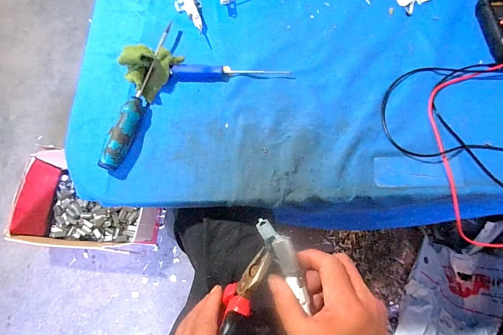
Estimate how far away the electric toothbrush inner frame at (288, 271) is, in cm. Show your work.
Opposite edges: (258, 219), (311, 314)
Real span ≈ 11.2 cm
Span in the image = √((311 - 258)² + (314 - 219)²) = 109 px
Focal length ≈ 290 px
Depth = focal length · real span / span in the image = 290 · 11.2 / 109 = 29.8 cm
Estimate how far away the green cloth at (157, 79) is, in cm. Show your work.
Opposite edges: (181, 56), (147, 102)
Real span ≈ 8.4 cm
Span in the image = √((181 - 147)² + (102 - 56)²) = 57 px
Depth = focal length · real span / span in the image = 290 · 8.4 / 57 = 42.7 cm
